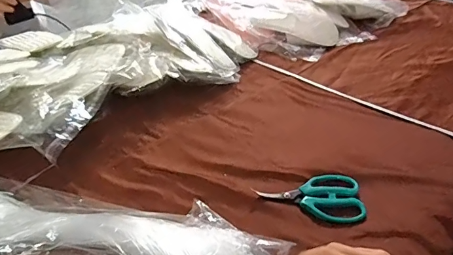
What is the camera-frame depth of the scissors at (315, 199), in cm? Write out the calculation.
Edge pixels: (250, 189), (359, 189)
Real size across the view ≈ 15.1 cm
Size in the image = 359 − 250 = 109 px
Focal length ≈ 400 px
Distance from the camera = focal length × real size / size in the image = 400 × 15.1 / 109 = 55.4 cm
